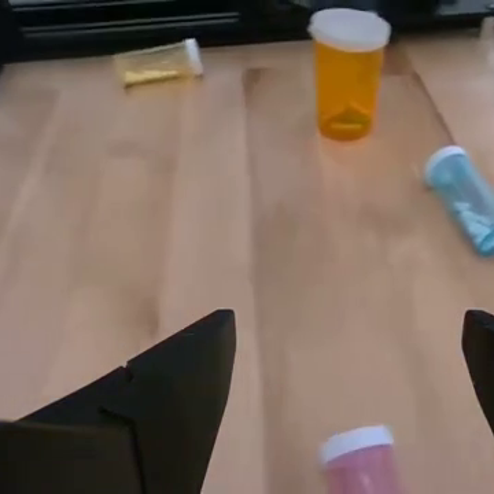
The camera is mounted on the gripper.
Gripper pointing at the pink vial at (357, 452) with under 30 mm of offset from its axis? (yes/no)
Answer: no
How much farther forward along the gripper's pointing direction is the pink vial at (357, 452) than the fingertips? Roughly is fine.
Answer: roughly 2 cm
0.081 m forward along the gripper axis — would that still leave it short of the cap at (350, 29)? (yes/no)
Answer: yes
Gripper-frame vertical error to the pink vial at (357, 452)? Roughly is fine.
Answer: down: 6 cm
